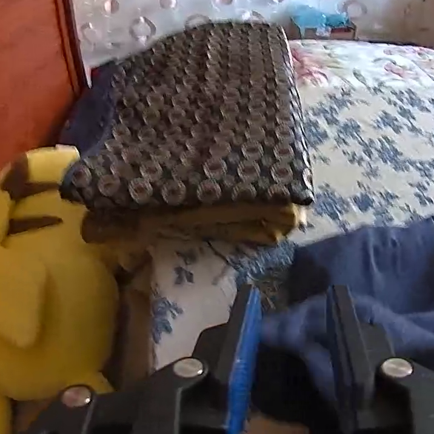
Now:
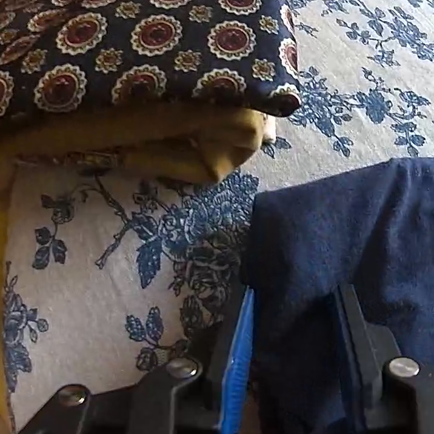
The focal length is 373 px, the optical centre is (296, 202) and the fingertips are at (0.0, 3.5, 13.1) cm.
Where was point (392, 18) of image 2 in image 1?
[379, 144]
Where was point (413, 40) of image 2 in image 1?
[392, 158]
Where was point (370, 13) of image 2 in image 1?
[364, 142]
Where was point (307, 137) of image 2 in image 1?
[323, 222]
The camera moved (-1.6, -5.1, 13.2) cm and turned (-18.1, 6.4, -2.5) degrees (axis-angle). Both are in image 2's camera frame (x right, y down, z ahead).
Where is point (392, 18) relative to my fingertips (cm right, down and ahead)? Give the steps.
Match in image 1: (379, 144)
Lens distortion: too large to triangulate
Estimated depth ~ 24.0 cm
Right of the camera ~ 6.9 cm
Down from the camera ~ -13.3 cm
Offset = (right, down, depth) - fingertips = (6.9, -13.3, 24.0) - (0.0, 3.5, 13.1) = (6.9, -16.8, 10.9) cm
Would closing now pinch that exact spot? no
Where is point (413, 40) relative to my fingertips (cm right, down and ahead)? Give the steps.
Match in image 1: (392, 158)
Lens distortion: too large to triangulate
Estimated depth ~ 22.9 cm
Right of the camera ~ 8.0 cm
Down from the camera ~ -11.1 cm
Offset = (right, down, depth) - fingertips = (8.0, -11.1, 22.9) - (0.0, 3.5, 13.1) = (8.0, -14.6, 9.8) cm
Would closing now pinch that exact spot? no
